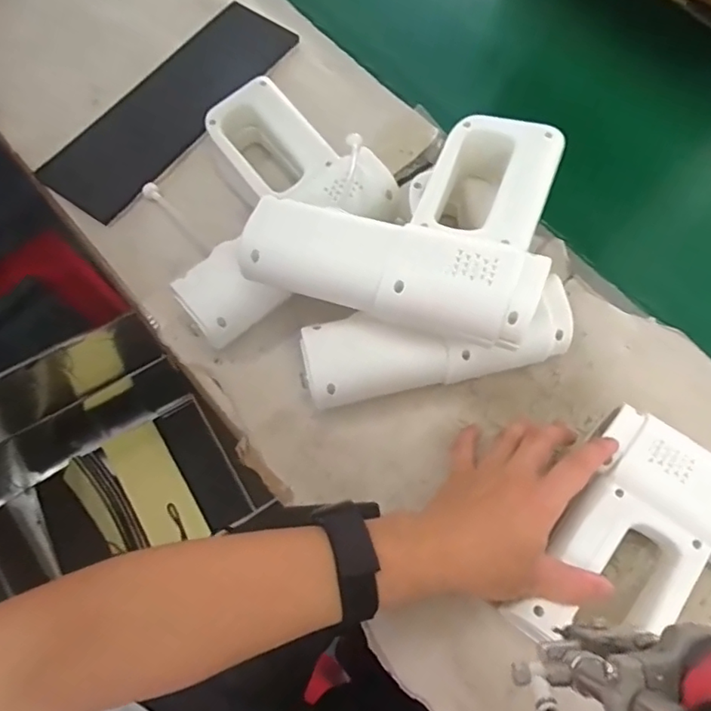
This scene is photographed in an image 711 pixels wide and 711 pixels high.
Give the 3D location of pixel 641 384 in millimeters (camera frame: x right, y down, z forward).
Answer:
(245, 25, 479)

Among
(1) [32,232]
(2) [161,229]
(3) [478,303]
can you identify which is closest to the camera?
(3) [478,303]

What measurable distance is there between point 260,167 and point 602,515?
1.455 feet

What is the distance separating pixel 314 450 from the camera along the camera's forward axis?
452 mm

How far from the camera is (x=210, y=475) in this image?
48.94 inches

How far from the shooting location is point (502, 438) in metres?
0.42

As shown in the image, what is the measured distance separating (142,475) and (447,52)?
37.02 inches

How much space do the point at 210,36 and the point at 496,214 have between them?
0.43m

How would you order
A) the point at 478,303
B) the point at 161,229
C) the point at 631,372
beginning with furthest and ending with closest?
the point at 161,229
the point at 631,372
the point at 478,303

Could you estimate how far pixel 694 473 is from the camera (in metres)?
0.40

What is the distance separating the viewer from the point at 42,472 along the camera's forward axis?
1140mm

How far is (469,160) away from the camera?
0.45m

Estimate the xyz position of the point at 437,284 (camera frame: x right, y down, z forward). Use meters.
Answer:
(0.054, -0.047, 0.371)

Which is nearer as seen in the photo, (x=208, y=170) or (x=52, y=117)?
(x=208, y=170)

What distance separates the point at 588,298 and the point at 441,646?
31.8 cm

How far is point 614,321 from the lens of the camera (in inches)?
19.53

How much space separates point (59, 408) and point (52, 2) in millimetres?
634

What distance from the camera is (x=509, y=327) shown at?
0.37 m

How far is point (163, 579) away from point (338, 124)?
1.502 ft

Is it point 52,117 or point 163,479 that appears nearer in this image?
point 52,117

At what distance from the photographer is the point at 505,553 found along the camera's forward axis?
35.7 centimetres

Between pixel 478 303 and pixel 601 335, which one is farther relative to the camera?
pixel 601 335

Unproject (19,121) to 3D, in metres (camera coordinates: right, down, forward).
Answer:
(-0.391, -0.272, 0.651)
